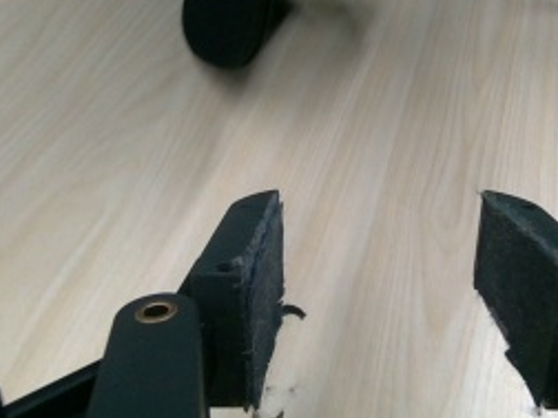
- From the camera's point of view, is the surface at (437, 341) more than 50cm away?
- no
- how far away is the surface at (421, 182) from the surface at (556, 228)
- Close to 16.1cm.
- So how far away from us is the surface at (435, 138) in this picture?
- The camera is 25.5cm from the surface at (435, 138).
